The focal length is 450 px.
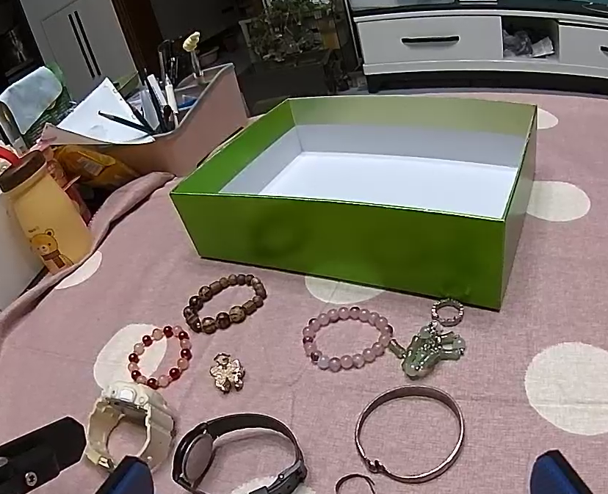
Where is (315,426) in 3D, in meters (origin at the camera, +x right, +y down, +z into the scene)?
(0.006, 0.104, 0.250)

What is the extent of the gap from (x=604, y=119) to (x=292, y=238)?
44.9 cm

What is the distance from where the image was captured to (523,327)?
0.875 ft

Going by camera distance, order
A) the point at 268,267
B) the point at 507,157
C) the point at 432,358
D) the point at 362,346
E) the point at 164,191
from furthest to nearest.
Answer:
the point at 164,191 > the point at 507,157 > the point at 268,267 > the point at 362,346 > the point at 432,358

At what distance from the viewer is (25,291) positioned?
491 millimetres

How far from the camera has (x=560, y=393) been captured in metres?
0.221

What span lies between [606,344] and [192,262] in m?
0.352

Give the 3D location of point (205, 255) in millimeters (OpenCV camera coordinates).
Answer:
(-91, 6, 414)

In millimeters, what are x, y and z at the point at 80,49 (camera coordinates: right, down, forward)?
(-1481, -1366, 2543)

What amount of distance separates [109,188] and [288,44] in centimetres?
163.3

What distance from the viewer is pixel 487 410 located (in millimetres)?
228

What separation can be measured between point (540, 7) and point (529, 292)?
5.714ft

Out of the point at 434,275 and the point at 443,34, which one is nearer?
the point at 434,275

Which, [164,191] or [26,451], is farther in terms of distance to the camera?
[164,191]

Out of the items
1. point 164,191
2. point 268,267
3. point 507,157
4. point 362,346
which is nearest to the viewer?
point 362,346

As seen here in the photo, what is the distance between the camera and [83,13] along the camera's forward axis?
7.728 ft

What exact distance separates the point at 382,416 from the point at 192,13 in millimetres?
3650

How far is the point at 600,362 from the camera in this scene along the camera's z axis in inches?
8.97

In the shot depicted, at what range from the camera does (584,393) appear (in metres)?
0.216

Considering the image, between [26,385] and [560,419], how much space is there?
42.4cm

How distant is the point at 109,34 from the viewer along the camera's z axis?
2426 millimetres

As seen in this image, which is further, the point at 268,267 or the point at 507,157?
the point at 507,157

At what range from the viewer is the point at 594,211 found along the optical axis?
0.342 metres
